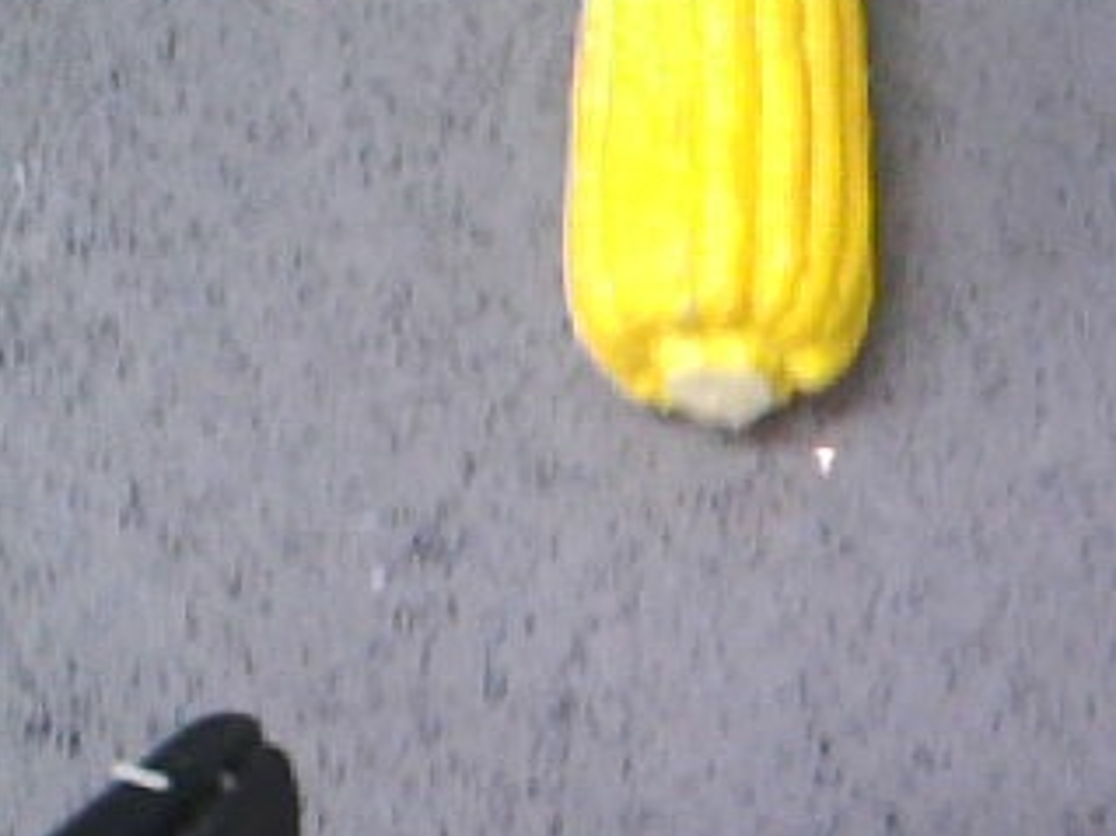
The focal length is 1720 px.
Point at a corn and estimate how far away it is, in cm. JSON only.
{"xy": [718, 169], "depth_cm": 27.0}
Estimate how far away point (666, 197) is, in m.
0.269
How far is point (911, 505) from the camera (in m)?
0.292
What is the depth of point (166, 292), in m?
0.306
